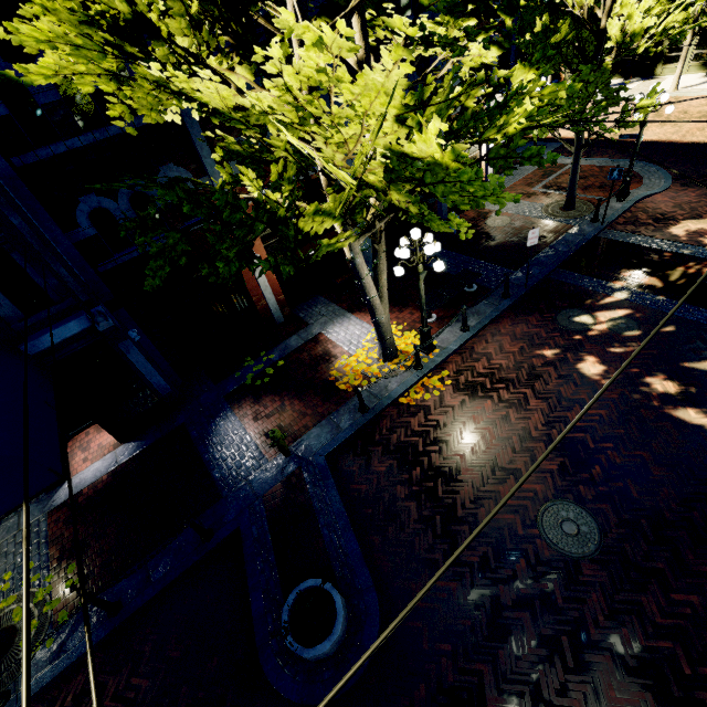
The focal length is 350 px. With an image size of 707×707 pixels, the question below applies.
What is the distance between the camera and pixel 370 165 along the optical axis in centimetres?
509

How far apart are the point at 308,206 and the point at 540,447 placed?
675cm

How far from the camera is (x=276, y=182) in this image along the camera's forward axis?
8078 mm

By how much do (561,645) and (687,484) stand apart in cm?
382

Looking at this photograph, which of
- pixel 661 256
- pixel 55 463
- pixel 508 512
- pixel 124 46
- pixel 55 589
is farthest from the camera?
pixel 661 256

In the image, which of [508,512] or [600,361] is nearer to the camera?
[508,512]

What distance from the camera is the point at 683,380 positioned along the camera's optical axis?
805cm

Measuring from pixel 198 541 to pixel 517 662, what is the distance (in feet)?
20.5

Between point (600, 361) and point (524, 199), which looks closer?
point (600, 361)

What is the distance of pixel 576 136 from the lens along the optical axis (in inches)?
499

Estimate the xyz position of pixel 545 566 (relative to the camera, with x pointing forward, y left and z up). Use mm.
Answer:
(6102, -3308, -3670)

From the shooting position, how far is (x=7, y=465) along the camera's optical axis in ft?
17.0

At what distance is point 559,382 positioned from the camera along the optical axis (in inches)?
343

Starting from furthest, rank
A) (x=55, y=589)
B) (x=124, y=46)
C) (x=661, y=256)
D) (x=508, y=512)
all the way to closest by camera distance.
(x=661, y=256) → (x=55, y=589) → (x=508, y=512) → (x=124, y=46)

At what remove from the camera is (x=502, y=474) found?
7.39 metres

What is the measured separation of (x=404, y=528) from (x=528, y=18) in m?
7.60

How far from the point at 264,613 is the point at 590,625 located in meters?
5.33

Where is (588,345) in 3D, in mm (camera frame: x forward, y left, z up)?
(9352, -6210, 219)

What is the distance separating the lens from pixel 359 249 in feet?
25.2

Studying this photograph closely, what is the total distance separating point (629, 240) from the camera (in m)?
12.3

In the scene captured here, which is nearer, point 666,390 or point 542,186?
point 666,390

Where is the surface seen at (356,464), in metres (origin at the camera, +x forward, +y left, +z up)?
(8.27, -0.06, -2.60)

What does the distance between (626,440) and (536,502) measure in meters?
2.44
